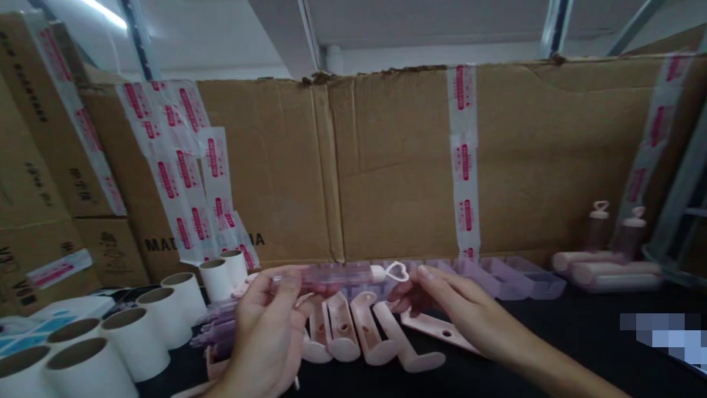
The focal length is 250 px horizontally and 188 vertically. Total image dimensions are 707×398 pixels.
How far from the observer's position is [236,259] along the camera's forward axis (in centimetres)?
44.2

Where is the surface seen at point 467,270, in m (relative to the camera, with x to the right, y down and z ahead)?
(0.234, 0.198, 0.516)

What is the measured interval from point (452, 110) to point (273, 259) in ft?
1.592

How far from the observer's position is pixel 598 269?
439 mm

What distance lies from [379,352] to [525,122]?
0.524m

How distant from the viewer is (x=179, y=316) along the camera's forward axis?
324 mm

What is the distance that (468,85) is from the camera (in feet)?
1.427

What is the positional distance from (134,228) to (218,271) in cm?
21.2

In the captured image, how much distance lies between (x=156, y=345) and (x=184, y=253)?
242 mm

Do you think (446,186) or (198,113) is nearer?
(198,113)

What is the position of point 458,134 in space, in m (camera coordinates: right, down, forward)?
(0.182, -0.145, 0.459)

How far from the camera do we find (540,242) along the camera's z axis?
52.9 centimetres

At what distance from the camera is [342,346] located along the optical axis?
279 mm

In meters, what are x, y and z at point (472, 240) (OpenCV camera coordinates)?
(0.240, 0.115, 0.514)

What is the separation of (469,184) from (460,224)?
103mm

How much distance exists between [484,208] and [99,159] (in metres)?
0.702

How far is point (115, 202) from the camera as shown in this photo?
431 millimetres

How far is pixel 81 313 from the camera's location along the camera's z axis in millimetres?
353

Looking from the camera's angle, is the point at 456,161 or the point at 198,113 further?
the point at 456,161

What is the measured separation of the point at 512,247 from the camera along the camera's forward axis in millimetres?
525
